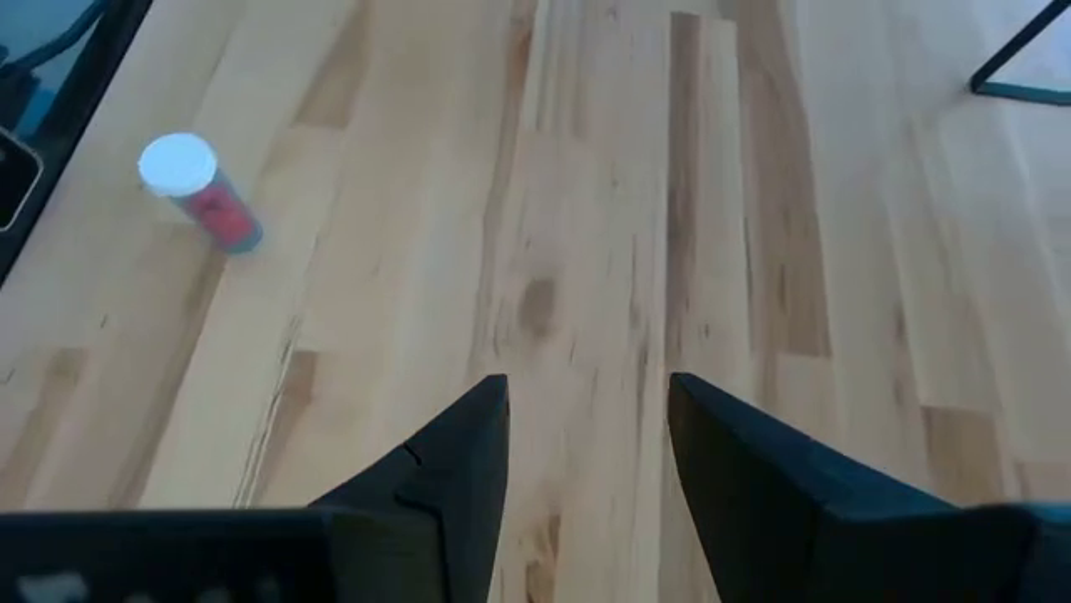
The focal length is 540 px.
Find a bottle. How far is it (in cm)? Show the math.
Location: (184, 176)
Endpoints: (151, 144), (261, 234)
Span in the image = √((261 − 151)² + (234 − 144)²) = 142 px
Actual span ≈ 6.1 cm
Depth = focal length × actual span / span in the image = 540 × 6.1 / 142 = 23.2 cm
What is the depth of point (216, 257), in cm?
26.4
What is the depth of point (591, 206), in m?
0.295
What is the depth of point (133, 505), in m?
0.221
